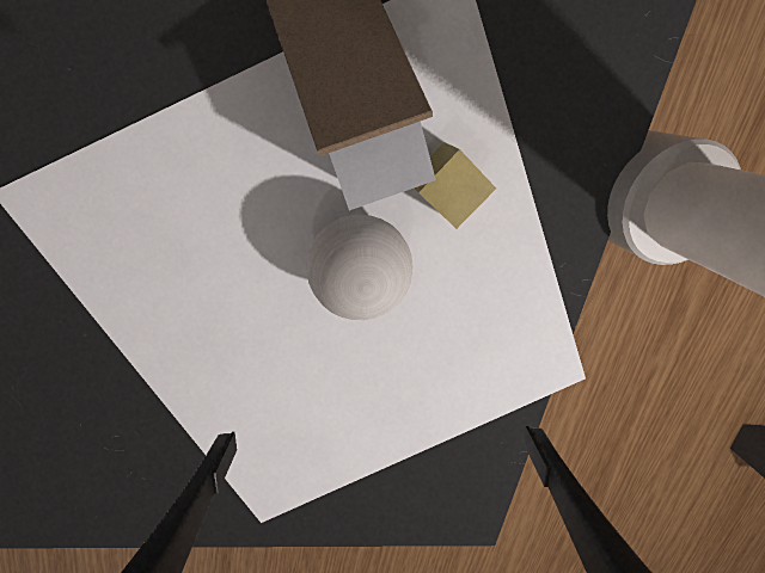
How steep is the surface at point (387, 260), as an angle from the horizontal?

approx. 36°

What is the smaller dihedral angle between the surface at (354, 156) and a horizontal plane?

approx. 0°

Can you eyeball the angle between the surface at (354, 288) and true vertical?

approx. 79°

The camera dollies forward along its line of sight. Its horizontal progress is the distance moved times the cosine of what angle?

approx. 65°

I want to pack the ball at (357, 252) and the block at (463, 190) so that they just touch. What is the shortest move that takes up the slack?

approx. 1.0 inches

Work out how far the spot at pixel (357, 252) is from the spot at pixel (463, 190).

approx. 3.0 inches

